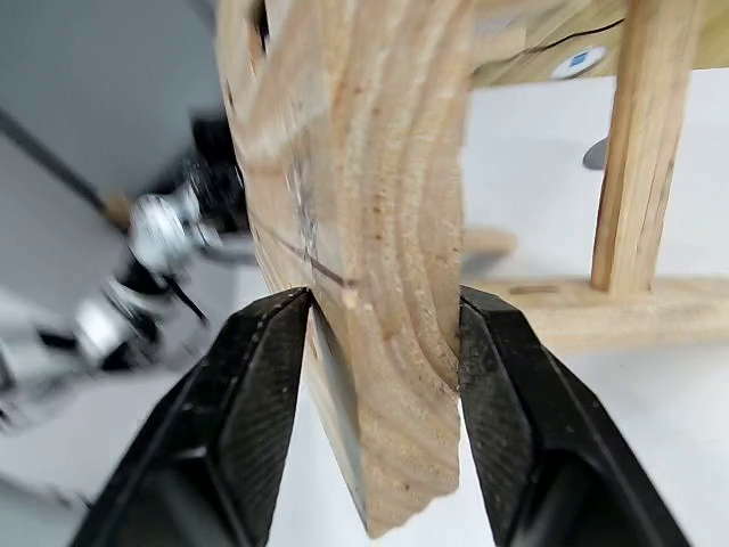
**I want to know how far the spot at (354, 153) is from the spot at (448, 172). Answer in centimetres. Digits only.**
2.0

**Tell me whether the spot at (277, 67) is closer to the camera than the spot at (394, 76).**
no

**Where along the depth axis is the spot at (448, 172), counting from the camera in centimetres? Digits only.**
7.3

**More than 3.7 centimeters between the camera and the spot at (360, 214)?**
yes

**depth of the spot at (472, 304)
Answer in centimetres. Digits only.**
7.7

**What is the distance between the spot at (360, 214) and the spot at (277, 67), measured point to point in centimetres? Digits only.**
5.1

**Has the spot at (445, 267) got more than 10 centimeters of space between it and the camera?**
no

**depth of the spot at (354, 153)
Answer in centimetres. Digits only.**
6.9

